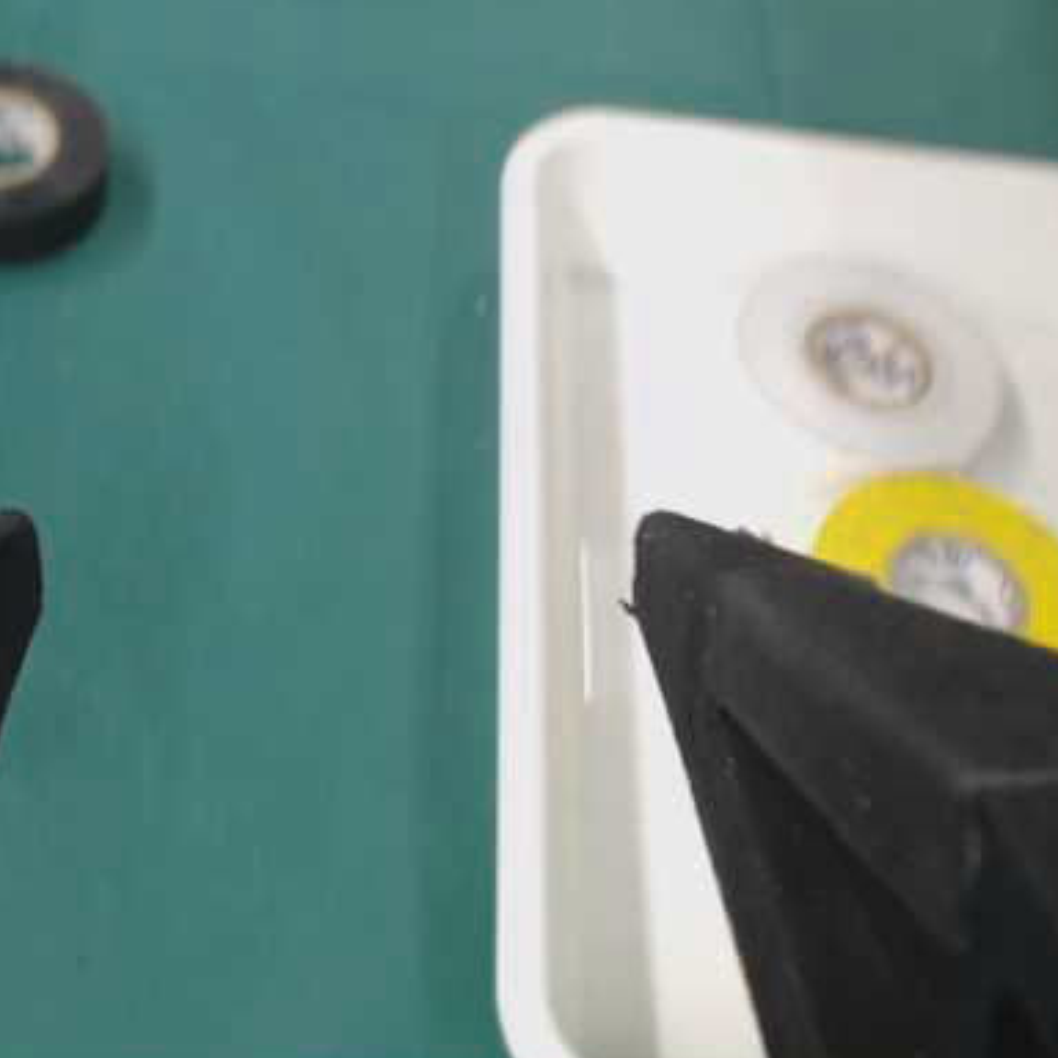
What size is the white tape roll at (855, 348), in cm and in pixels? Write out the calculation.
Real size ≈ 7.9 cm
Edges: (757, 287), (986, 440)
Size in pixels = √((986 − 757)² + (440 − 287)²) = 275 px
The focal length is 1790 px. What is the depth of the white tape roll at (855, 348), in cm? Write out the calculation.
Distance from the camera = focal length × real size ÷ size in pixels = 1790 × 7.9 ÷ 275 = 51.4 cm
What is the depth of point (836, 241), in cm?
52.5
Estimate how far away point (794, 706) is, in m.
0.113
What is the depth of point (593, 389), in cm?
49.8
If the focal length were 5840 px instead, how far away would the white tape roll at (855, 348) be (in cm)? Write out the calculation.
Distance from the camera = focal length × real size ÷ size in pixels = 5840 × 7.9 ÷ 275 = 167.8 cm
